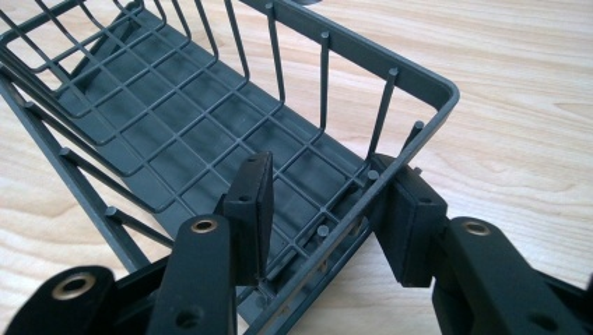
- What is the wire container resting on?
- The wire container is resting on a pale surface with a wood-grain look.
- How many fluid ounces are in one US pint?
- There are 16 US fluid ounces in one US pint.
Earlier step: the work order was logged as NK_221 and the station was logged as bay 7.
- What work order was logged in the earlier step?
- The work order was logged as NK_221.
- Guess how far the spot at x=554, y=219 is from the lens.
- Looks like 0.17 meters.
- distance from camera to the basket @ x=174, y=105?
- Depth: 0.21 meters.
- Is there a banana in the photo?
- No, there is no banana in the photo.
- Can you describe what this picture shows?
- A two-fingered black gripper is positioned around one end of a dark wire basket on a light wood-grain surface.
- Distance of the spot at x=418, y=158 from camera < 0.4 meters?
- yes
